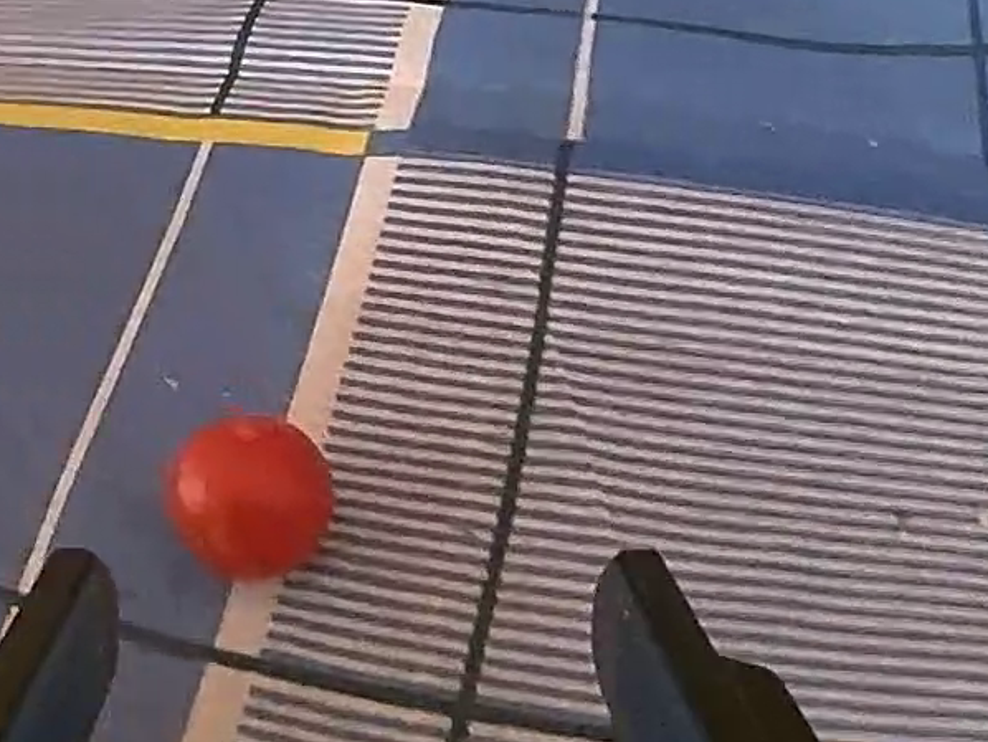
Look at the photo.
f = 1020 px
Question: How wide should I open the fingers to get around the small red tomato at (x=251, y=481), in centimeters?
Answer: Just about 2.4 cm.

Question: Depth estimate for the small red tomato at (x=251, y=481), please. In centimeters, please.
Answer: Approximately 14.6 cm.

